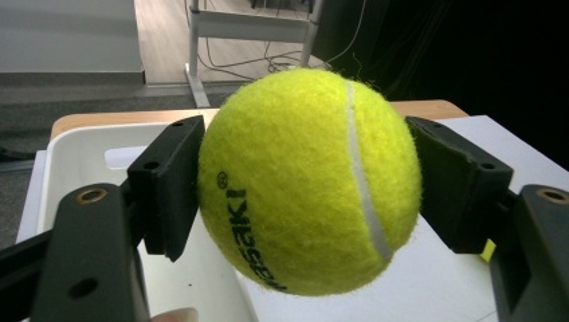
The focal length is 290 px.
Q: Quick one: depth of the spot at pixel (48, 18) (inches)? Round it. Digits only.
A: 53
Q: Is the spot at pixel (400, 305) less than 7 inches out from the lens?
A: no
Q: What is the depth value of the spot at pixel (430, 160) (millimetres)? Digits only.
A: 90
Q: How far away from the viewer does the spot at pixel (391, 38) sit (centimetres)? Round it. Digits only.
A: 175
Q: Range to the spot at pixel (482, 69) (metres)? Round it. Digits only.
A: 1.30
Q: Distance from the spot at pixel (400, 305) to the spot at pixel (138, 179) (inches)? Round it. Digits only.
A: 11
